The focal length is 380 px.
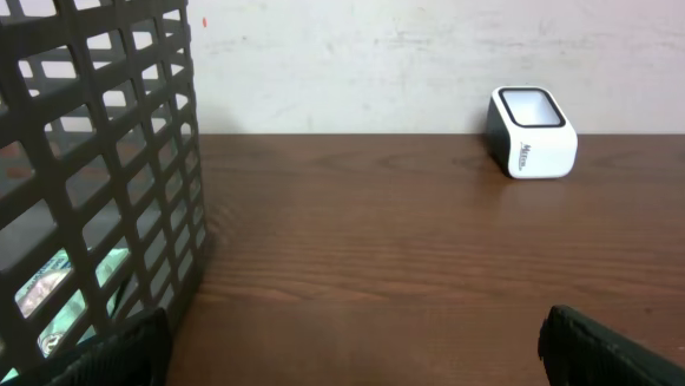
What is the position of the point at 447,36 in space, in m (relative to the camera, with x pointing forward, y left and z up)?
(0.532, -0.148, 0.221)

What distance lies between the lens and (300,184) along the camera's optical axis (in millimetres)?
481

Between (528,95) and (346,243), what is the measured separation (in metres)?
0.334

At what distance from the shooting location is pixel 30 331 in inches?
5.33

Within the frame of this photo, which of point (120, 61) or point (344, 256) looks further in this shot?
point (344, 256)

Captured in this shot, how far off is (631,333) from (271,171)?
1.344 ft

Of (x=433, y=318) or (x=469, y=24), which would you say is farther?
(x=469, y=24)

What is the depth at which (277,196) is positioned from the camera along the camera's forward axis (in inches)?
18.01

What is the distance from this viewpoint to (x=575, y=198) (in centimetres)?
44.4

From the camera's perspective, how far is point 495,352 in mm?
276

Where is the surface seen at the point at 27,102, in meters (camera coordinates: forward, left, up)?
(0.127, 0.103, 0.030)

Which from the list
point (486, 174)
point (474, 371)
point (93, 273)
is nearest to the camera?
point (93, 273)

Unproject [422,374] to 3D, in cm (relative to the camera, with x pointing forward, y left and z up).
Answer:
(26.2, -5.5, -12.5)

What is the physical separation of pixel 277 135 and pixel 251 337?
37.8 centimetres

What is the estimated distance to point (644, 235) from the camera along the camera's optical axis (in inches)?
15.15

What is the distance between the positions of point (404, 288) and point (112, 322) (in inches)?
8.66

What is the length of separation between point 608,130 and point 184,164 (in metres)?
0.644

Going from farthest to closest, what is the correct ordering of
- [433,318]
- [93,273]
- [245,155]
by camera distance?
[245,155] → [433,318] → [93,273]

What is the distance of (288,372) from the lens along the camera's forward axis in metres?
0.266

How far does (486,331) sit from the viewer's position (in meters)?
0.291

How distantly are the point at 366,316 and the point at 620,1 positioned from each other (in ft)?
1.798

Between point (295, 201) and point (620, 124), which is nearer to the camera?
point (295, 201)

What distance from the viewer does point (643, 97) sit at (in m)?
0.575
